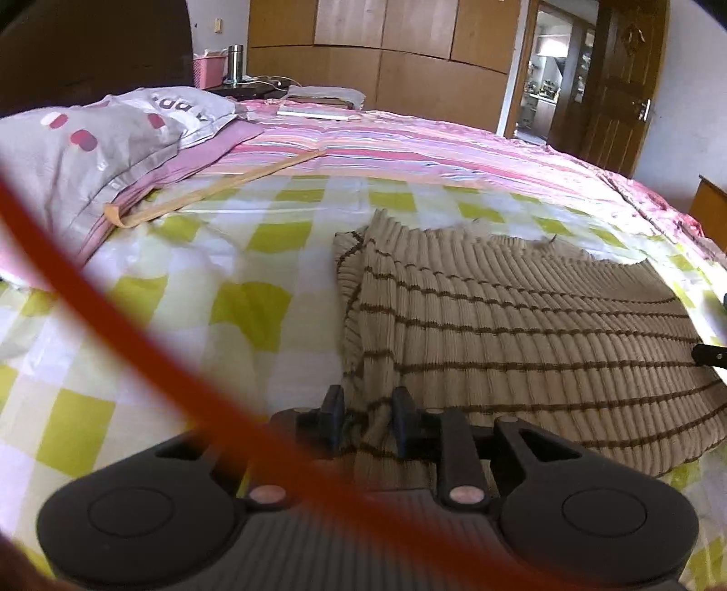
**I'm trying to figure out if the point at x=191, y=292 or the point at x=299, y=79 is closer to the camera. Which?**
The point at x=191, y=292

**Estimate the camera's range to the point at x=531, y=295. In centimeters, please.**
24.8cm

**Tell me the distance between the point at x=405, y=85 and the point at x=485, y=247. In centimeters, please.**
198.3cm

